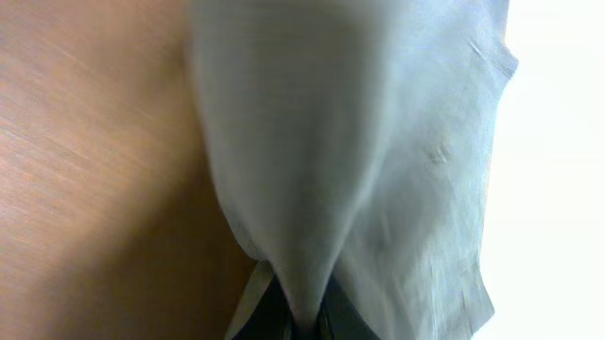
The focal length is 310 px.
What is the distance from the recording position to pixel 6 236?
0.255 ft

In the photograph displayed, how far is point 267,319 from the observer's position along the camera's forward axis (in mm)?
62

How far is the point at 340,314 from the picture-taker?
0.211 feet

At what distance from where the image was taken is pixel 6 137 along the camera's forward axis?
0.075m

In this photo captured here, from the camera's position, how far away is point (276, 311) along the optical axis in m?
0.066

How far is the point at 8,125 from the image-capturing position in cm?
7.5
